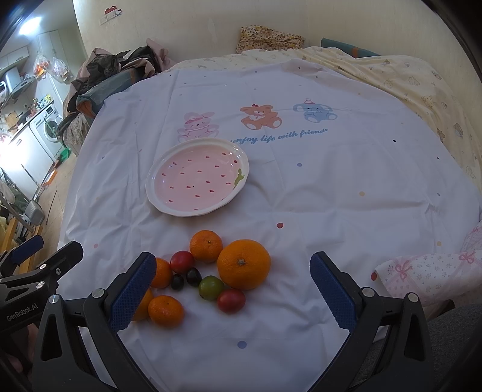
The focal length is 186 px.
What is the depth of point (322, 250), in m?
0.22
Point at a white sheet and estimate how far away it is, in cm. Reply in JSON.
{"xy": [301, 181], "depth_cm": 30.9}
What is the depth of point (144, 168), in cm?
37.9
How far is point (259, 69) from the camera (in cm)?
72.9
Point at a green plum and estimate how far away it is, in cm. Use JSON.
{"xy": [211, 287], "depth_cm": 20.0}
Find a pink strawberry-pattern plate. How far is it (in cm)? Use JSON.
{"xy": [240, 161], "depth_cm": 34.5}
